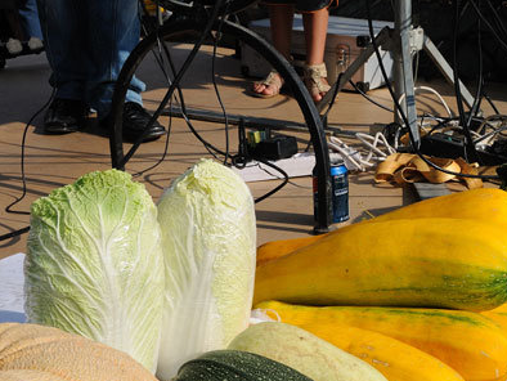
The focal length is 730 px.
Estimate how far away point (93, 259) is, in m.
1.14
